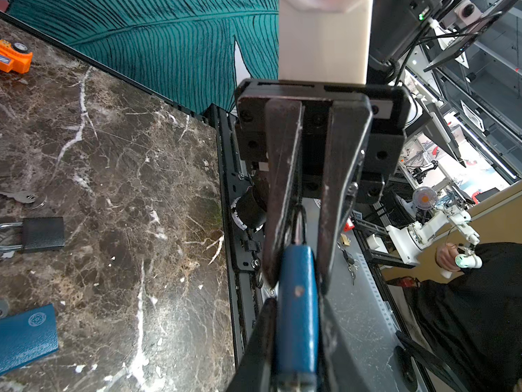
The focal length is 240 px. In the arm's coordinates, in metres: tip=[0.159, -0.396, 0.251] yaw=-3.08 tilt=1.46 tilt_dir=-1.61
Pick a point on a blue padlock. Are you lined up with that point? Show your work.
Blue padlock: at (23, 335)
Where the gripper would land if lowered straight down: below the image
Error right in the image: about -0.088 m
Error up in the image: about 0.037 m
Image right, in the arm's axes = (cos(yaw), sin(yaw)) = (cos(-3.08), sin(-3.08)) = (-0.998, -0.062)
Image up, in the arm's axes = (-sin(yaw), cos(yaw)) = (0.062, -0.998)
Move = error right * image right + error up * image up = -0.088 * (-0.998, -0.062) + 0.037 * (0.062, -0.998) = (0.090, -0.031) m
New position = tip + move = (0.159, -0.396) + (0.090, -0.031) = (0.249, -0.427) m
Distance to move = sqrt(0.090^2 + (-0.031)^2) = 0.095 m
Lined up (within 0.02 m)? 0.095 >= 0.02, so no
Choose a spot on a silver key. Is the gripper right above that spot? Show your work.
Silver key: at (26, 197)
Where the gripper would land if lowered straight down: below the image
Error right in the image: about -0.165 m
Error up in the image: about 0.140 m
Image right, in the arm's axes = (cos(yaw), sin(yaw)) = (cos(-3.08), sin(-3.08)) = (-0.998, -0.062)
Image up, in the arm's axes = (-sin(yaw), cos(yaw)) = (0.062, -0.998)
Move = error right * image right + error up * image up = -0.165 * (-0.998, -0.062) + 0.140 * (0.062, -0.998) = (0.173, -0.129) m
New position = tip + move = (0.159, -0.396) + (0.173, -0.129) = (0.332, -0.525) m
Distance to move = sqrt(0.173^2 + (-0.129)^2) = 0.216 m
Lined up (within 0.02 m)? 0.216 >= 0.02, so no
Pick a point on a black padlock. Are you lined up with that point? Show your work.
Black padlock: at (42, 229)
Where the gripper would land if lowered straight down: below the image
Error right in the image: about -0.132 m
Error up in the image: about 0.114 m
Image right, in the arm's axes = (cos(yaw), sin(yaw)) = (cos(-3.08), sin(-3.08)) = (-0.998, -0.062)
Image up, in the arm's axes = (-sin(yaw), cos(yaw)) = (0.062, -0.998)
Move = error right * image right + error up * image up = -0.132 * (-0.998, -0.062) + 0.114 * (0.062, -0.998) = (0.139, -0.106) m
New position = tip + move = (0.159, -0.396) + (0.139, -0.106) = (0.298, -0.502) m
Distance to move = sqrt(0.139^2 + (-0.106)^2) = 0.175 m
Lined up (within 0.02 m)? 0.175 >= 0.02, so no
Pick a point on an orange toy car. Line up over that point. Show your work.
Orange toy car: at (19, 58)
Where the gripper would land if lowered straight down: below the image
Error right in the image: about -0.281 m
Error up in the image: about 0.277 m
Image right, in the arm's axes = (cos(yaw), sin(yaw)) = (cos(-3.08), sin(-3.08)) = (-0.998, -0.062)
Image up, in the arm's axes = (-sin(yaw), cos(yaw)) = (0.062, -0.998)
Move = error right * image right + error up * image up = -0.281 * (-0.998, -0.062) + 0.277 * (0.062, -0.998) = (0.298, -0.259) m
New position = tip + move = (0.159, -0.396) + (0.298, -0.259) = (0.457, -0.655) m
Distance to move = sqrt(0.298^2 + (-0.259)^2) = 0.395 m
Already lined up (within 0.02 m)? 0.395 >= 0.02, so no
